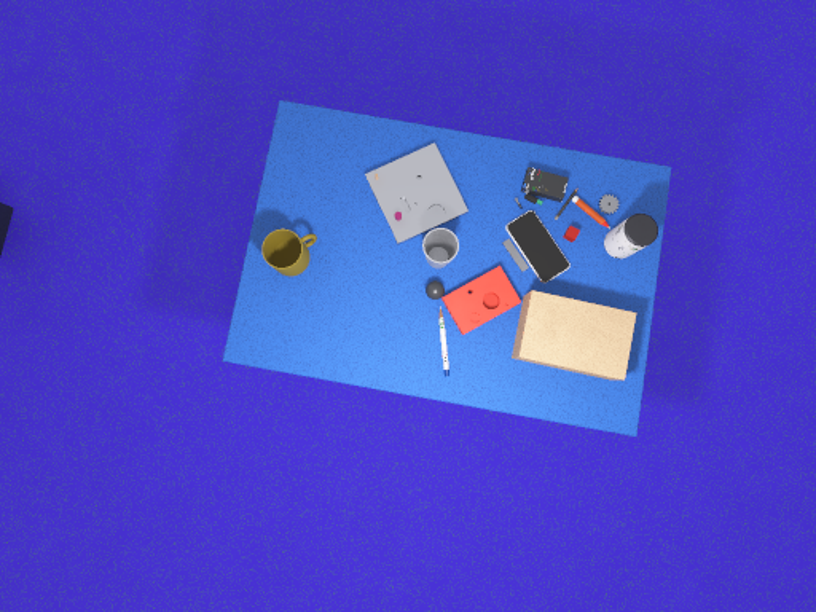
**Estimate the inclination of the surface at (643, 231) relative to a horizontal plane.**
about 0 degrees

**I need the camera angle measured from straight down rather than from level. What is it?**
about 7 degrees

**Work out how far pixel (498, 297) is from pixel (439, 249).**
about 16.1 cm

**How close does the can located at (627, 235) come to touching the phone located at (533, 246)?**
about 8.4 cm

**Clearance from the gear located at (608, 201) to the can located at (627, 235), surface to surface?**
about 3.2 cm

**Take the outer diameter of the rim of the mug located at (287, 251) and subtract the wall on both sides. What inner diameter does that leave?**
about 7.6 cm

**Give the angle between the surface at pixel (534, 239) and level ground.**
about 0 degrees

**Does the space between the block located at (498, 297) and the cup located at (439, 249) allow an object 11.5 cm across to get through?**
nope

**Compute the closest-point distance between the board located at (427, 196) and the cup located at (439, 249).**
about 3.3 cm

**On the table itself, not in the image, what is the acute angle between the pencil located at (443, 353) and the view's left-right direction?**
about 85 degrees

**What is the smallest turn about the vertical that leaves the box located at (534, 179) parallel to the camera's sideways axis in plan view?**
about 16 degrees

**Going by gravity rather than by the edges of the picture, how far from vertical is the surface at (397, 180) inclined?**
about 90 degrees

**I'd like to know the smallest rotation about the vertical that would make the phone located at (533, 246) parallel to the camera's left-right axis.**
about 58 degrees

